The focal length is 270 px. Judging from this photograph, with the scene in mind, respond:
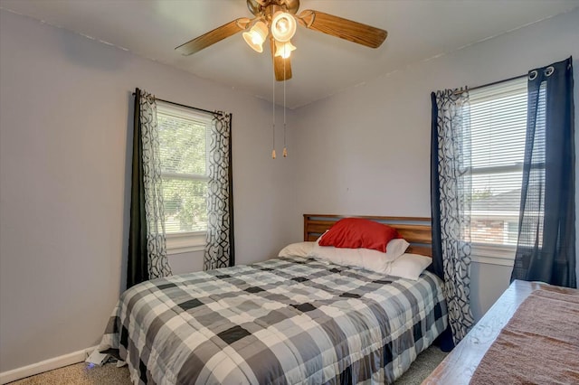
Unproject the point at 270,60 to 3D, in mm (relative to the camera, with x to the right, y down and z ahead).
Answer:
(-187, -1273, 2633)

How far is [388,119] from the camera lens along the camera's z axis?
9.50ft

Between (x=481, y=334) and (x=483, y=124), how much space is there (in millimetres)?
1868

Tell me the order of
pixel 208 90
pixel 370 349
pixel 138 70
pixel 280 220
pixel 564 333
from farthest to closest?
pixel 280 220 > pixel 208 90 > pixel 138 70 > pixel 370 349 > pixel 564 333

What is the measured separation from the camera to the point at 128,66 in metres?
2.49

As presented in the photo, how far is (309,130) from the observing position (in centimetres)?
369

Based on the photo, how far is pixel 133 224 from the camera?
237cm

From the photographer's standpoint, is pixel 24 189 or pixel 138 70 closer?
pixel 24 189

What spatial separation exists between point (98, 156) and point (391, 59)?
277cm

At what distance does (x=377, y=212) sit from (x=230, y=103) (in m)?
2.08

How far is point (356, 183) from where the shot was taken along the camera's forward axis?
3.15 meters

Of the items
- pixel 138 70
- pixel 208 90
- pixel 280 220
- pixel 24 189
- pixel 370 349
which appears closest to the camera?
pixel 370 349

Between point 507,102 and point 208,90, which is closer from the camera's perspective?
point 507,102

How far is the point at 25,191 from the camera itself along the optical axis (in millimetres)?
2008

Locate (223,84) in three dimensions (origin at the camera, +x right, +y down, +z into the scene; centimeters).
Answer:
(-75, -123, 312)

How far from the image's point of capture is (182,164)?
9.18 ft

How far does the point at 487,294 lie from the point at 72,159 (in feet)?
11.5

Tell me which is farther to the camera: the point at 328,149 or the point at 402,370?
the point at 328,149

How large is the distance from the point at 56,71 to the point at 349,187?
9.48ft

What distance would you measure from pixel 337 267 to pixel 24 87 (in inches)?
113

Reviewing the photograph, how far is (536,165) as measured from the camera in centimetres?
196

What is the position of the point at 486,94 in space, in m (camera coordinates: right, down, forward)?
(1.64, -0.82, 2.28)

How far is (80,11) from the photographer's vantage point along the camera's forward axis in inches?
77.8
